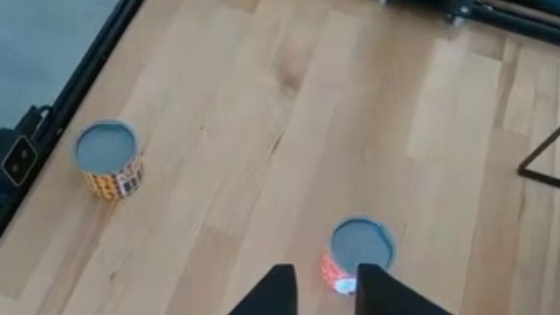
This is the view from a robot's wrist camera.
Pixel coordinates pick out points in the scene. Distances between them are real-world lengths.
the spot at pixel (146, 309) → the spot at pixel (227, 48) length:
34.7 cm.
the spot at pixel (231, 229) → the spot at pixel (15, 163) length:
23.5 cm.
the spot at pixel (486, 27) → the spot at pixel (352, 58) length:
20.4 cm.
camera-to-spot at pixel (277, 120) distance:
64.6 cm.
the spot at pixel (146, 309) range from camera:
51.6 cm.
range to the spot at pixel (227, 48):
69.5 cm.
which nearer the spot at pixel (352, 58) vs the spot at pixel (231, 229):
The spot at pixel (231, 229).
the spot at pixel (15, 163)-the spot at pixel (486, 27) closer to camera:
The spot at pixel (15, 163).
